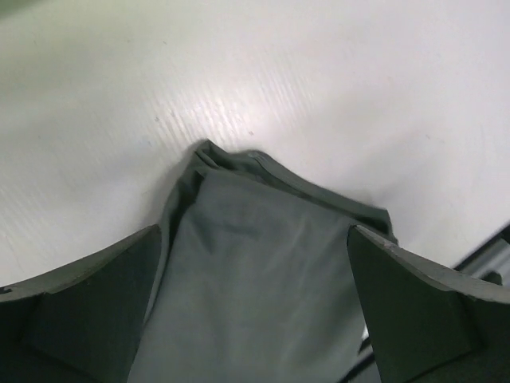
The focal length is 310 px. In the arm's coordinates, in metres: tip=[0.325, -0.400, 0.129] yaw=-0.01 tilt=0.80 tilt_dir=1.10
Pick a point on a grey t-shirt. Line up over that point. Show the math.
Grey t-shirt: pixel (255, 295)
Spot straight below the gripper: (203, 199)
Error right in the picture ≈ 0.044 m
Error up in the picture ≈ -0.090 m
Picture right, in the arm's axes = (cos(yaw), sin(yaw)) = (cos(-0.01), sin(-0.01)) = (1.000, -0.010)
Picture up, in the arm's axes = (-sin(yaw), cos(yaw)) = (0.010, 1.000)
Move = error right · picture right + error up · picture up = 0.044 · (1.000, -0.010) + (-0.090) · (0.010, 1.000) = (0.043, -0.090) m
Target = tip + move = (0.325, -0.400) + (0.043, -0.090) = (0.368, -0.490) m
Distance to move = √(0.043² + (-0.090)²) = 0.100 m
Lined up before the move (within 0.02 m)? 0.100 ≥ 0.02, so no
